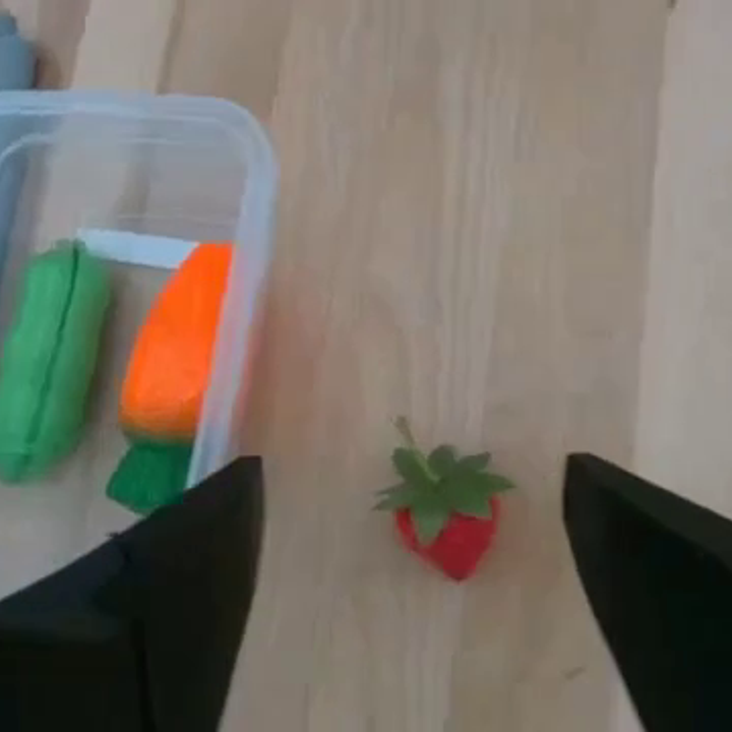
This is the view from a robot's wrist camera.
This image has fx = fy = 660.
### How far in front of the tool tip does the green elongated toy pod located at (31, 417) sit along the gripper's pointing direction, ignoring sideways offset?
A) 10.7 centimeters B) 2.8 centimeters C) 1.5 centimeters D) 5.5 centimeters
A

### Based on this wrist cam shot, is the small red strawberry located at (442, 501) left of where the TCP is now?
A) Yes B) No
B

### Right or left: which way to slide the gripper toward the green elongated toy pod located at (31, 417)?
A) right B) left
B

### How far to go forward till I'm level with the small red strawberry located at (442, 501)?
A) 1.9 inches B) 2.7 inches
B

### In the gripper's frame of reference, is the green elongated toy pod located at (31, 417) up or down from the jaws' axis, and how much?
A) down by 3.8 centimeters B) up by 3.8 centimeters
A

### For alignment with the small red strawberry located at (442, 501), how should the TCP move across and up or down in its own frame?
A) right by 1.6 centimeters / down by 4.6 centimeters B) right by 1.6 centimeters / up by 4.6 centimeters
A

